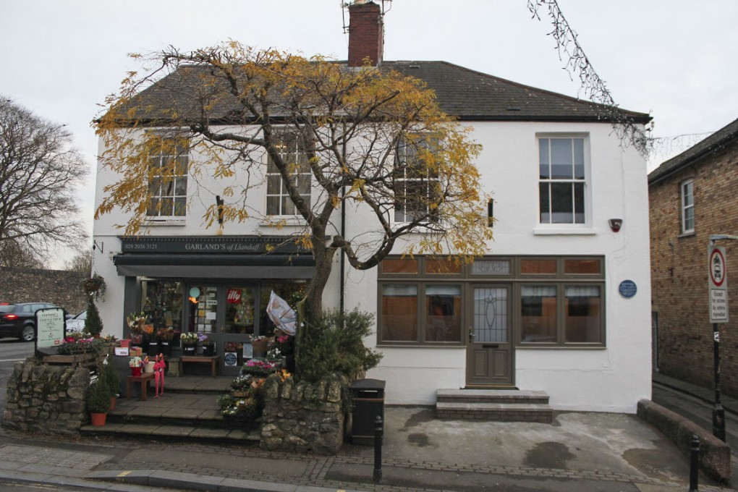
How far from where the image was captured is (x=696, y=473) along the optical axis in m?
6.38

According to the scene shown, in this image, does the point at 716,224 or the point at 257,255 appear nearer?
the point at 257,255

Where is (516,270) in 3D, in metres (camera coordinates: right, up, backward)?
(3.06, -0.50, -10.71)

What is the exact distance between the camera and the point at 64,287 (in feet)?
118

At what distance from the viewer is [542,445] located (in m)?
8.27

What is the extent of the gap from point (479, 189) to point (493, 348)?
329cm

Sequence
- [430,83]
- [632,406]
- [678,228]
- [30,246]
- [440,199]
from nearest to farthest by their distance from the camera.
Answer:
[440,199], [632,406], [430,83], [678,228], [30,246]

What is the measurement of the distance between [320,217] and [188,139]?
238 cm

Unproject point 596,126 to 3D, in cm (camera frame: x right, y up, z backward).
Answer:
(479, 251, -1085)

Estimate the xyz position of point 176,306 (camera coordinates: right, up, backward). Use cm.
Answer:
(-430, -135, -1149)

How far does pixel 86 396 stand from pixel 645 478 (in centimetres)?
858

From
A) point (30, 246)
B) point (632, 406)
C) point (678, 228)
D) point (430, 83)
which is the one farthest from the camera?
point (30, 246)

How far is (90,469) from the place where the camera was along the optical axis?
6.95 meters

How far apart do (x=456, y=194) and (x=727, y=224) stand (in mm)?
8908

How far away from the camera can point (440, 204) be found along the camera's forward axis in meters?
8.19

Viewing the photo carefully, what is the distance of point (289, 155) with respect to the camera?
972 cm

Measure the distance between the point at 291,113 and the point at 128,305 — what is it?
19.1 feet

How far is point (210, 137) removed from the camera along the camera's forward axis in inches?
314

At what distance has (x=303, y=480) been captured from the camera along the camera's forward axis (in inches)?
265

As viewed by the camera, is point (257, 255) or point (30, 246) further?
point (30, 246)

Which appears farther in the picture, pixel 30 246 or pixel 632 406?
pixel 30 246

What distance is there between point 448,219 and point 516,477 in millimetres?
3911

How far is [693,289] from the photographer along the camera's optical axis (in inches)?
583
